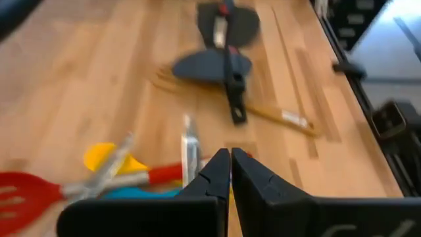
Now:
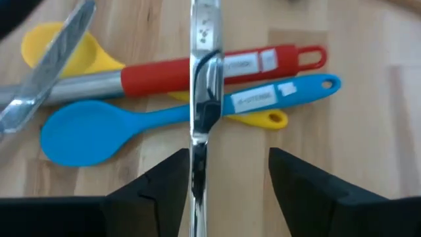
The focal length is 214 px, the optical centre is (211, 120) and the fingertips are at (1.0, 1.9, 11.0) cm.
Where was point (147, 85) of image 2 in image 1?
[162, 178]
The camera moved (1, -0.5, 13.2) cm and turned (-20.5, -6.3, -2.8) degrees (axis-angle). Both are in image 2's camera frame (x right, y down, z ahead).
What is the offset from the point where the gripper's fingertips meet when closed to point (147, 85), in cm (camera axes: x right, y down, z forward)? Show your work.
Match in image 1: (162, 178)
Lens distortion: small
With the camera's turn undone = (162, 178) rotated by (20.5, 6.3, 2.8) degrees = (187, 98)
Disparity in x = 187 - 147 = 40 px
Pixels from centre = 187 - 211 = -24 px
Depth = (focal length × move right - pixels from centre × move ahead) / disparity = (214 × 1 - (-24) × 13.2) / 40 = (214 - (-316.8)) / 40 = 530.8 / 40 = 13.3 cm
Right of the camera = (x - centre x) × depth / focal length = (147 - 211) × 13.3 / 214 = -4.0 cm
Down from the camera = (y - centre y) × depth / focal length = (85 - 120) × 13.3 / 214 = -2.2 cm
Offset = (right, down, depth) - fingertips = (-4.0, -2.2, 13.3) - (1.0, 1.9, 11.0) = (-5.0, -4.1, 2.3) cm
Would the fingertips close on that exact spot? no
